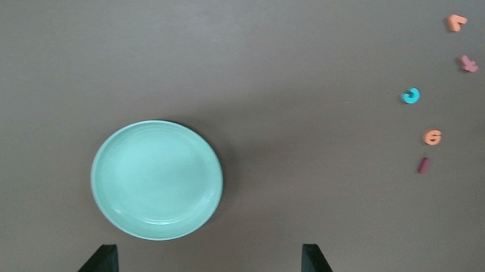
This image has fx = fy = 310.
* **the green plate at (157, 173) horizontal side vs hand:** left
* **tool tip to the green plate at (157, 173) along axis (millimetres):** 328
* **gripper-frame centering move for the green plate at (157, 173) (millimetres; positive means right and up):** -106, -31
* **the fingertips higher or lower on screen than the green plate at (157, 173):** lower
